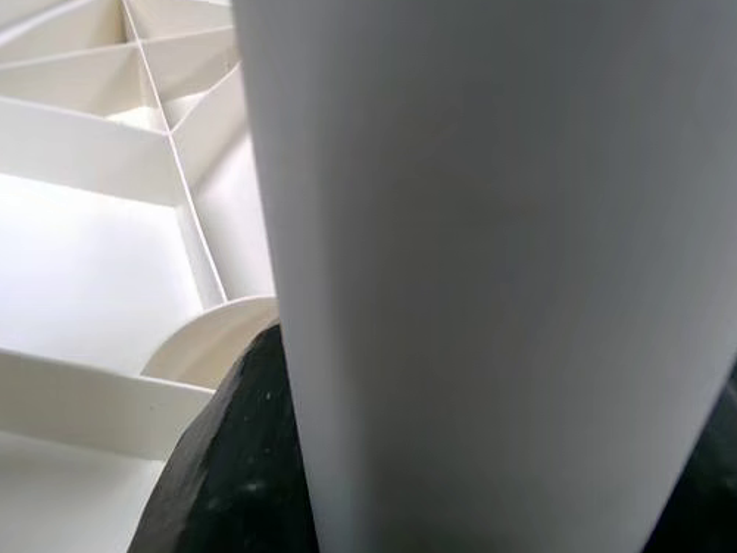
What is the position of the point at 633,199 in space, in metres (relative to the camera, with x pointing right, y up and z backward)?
(0.021, 0.006, -0.045)

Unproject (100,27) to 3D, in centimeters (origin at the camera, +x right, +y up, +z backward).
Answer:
(-17.1, 16.0, -38.3)

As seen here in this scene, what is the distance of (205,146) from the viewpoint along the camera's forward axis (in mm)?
323

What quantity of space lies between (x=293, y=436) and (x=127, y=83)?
345mm

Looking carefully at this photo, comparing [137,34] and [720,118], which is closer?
[720,118]

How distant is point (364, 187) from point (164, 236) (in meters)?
0.27

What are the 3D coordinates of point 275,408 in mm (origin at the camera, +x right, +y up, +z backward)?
(-9, -13, -62)

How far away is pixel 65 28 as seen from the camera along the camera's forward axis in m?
0.36

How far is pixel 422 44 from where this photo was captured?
0.136 feet

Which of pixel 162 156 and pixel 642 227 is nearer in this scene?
pixel 642 227

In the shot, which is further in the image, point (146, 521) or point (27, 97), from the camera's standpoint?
point (27, 97)

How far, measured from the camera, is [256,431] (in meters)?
0.06

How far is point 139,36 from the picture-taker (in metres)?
0.39

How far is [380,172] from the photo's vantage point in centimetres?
4.8

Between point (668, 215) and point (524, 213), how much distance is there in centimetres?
1.2

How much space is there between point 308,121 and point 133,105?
35.3cm

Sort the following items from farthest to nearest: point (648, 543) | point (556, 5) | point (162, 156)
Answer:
1. point (162, 156)
2. point (648, 543)
3. point (556, 5)

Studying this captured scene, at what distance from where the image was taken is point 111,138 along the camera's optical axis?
0.951 feet

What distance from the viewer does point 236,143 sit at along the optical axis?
0.36m

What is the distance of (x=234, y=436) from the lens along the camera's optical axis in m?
0.06

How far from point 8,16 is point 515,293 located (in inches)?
15.71

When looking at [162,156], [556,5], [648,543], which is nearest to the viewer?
[556,5]

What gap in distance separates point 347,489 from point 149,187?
0.28m
